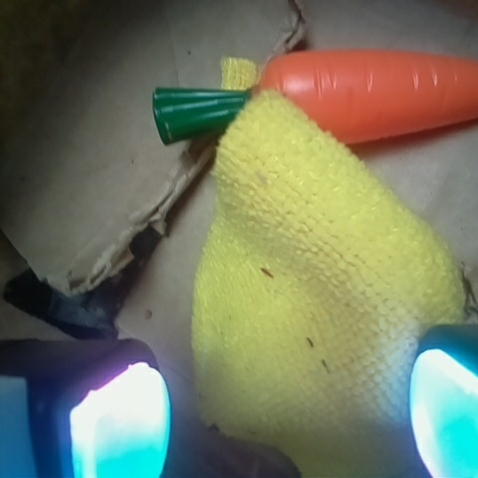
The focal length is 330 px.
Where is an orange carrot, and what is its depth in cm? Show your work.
Position in the image: (406, 92)
Opposite edges: (405, 51), (408, 135)
Size in the image = sqrt((408 - 405)^2 + (135 - 51)^2) = 84 px
Physical size ≈ 2.6 cm
Depth = focal length * physical size / size in the image = 330 * 2.6 / 84 = 10.2 cm
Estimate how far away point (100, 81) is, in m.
0.134
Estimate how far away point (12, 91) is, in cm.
13.1
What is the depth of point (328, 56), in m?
0.100
